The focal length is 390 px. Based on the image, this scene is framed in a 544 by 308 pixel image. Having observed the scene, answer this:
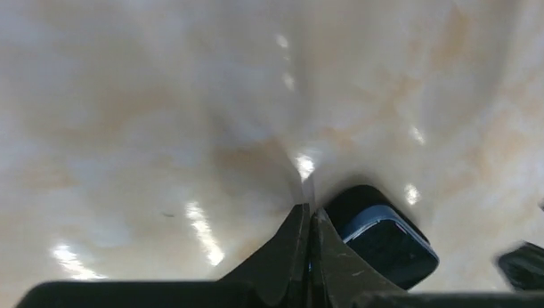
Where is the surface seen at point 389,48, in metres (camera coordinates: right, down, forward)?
(0.039, -0.035, 0.125)

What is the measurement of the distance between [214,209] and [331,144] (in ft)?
0.16

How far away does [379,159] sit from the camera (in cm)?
15.5

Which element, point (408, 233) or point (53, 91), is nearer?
point (53, 91)

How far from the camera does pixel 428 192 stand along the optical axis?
0.592 ft

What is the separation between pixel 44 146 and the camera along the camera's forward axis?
107 mm

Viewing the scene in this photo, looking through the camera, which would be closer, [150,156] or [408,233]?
[150,156]

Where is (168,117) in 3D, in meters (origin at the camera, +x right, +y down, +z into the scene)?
(-0.029, -0.010, 0.114)

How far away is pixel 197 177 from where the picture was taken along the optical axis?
12.9 cm

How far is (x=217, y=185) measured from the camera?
134mm

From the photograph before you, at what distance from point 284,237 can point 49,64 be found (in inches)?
2.84

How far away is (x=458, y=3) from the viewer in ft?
0.41

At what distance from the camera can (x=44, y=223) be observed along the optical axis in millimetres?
120

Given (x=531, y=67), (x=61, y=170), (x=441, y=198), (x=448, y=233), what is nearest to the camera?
(x=61, y=170)

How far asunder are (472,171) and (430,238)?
47 millimetres

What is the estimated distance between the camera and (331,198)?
15.8 centimetres

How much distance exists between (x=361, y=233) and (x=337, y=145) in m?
0.04

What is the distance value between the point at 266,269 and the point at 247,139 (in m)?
0.05

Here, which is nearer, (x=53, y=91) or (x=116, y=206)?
(x=53, y=91)

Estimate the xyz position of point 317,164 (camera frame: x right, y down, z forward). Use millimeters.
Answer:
(17, 4, 144)

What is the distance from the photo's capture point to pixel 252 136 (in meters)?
0.13

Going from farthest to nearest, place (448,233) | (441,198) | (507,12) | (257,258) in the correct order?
(448,233) > (441,198) > (507,12) > (257,258)
